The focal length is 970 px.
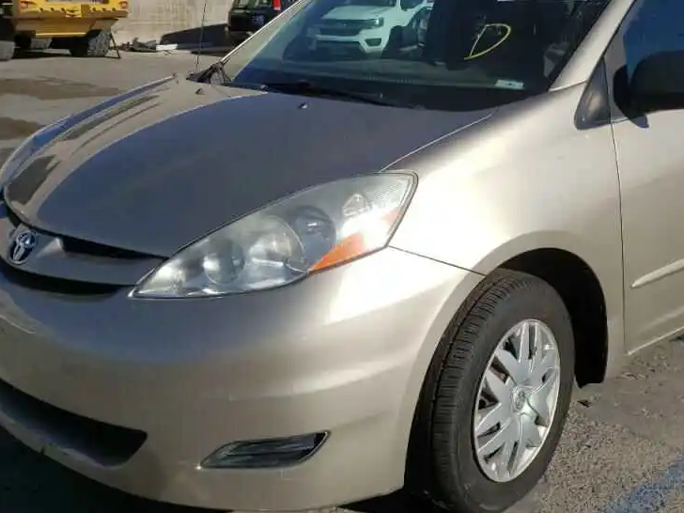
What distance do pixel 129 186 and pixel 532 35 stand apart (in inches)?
55.9

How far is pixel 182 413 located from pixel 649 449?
67.8 inches

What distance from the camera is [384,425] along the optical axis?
2.53 meters

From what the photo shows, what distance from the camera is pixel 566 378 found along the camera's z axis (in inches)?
119

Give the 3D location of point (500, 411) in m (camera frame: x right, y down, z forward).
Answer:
(0.46, 0.45, 2.80)

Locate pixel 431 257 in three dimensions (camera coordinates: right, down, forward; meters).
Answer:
(0.24, 0.00, 2.52)

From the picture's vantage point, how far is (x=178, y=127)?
3.15m

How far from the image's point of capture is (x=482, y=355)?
266 centimetres

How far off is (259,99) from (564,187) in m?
1.10

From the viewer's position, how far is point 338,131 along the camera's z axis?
113 inches

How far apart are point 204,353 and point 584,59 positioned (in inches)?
60.8

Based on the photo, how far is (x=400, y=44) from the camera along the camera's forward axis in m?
3.57

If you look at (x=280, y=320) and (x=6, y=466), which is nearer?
(x=280, y=320)

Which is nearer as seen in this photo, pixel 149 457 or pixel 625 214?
pixel 149 457

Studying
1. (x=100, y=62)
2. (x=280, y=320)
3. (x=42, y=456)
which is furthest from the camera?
(x=100, y=62)

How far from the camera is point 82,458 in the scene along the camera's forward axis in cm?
261

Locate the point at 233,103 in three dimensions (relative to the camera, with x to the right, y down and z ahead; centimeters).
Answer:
(-37, -52, 330)

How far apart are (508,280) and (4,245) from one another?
146 cm

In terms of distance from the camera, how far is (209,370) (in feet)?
7.82

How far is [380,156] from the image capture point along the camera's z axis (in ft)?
8.73

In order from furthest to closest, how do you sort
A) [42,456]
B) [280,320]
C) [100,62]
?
[100,62]
[42,456]
[280,320]

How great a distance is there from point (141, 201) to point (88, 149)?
0.56 metres

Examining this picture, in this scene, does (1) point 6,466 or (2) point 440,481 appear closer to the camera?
(2) point 440,481
